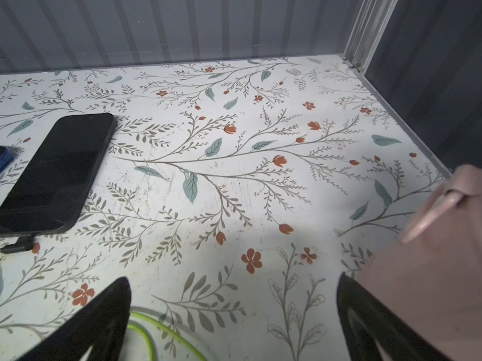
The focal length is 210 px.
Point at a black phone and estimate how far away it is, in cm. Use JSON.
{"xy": [40, 209], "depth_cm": 18.8}
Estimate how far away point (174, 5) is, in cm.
34.3
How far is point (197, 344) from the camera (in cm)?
13.6
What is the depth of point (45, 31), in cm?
35.1
